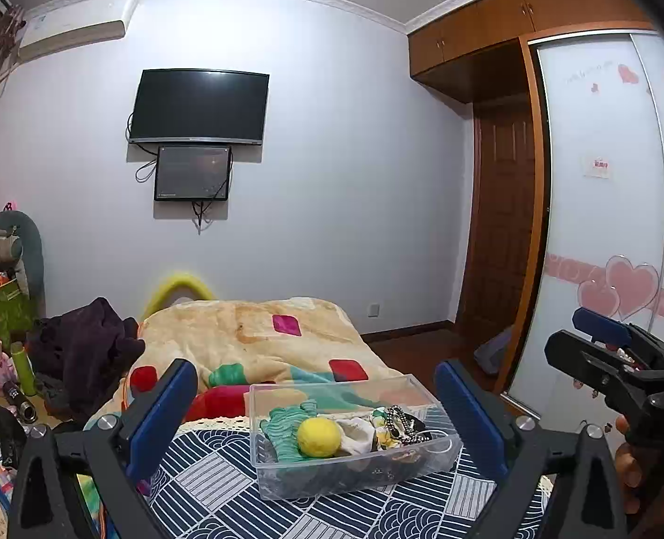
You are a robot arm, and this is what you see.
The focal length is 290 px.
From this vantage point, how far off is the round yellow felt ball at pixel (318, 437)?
approximately 26.3 centimetres

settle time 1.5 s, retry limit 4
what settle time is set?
The settle time is 1.5 s.

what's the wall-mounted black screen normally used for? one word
Viewing

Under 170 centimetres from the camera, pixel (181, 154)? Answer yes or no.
yes

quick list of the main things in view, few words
Bed, blanket, clear bin, yellow ball, wall screens, air conditioner, wardrobe

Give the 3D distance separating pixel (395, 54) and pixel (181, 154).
approximately 168.9 centimetres

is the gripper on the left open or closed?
The left gripper is open.

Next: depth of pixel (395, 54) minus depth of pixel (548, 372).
approximately 66.3 centimetres

